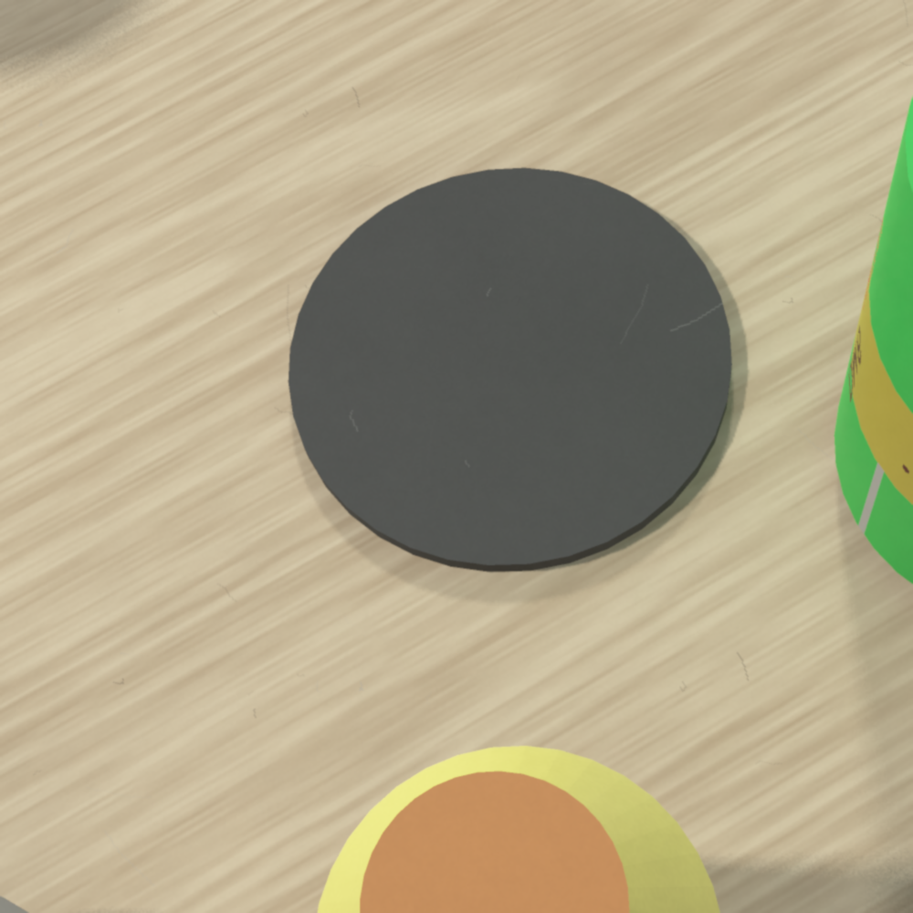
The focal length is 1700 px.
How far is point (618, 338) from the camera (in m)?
0.342
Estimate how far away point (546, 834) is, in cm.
19.1
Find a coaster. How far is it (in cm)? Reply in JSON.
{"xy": [510, 369], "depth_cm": 34.2}
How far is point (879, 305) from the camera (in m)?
0.264
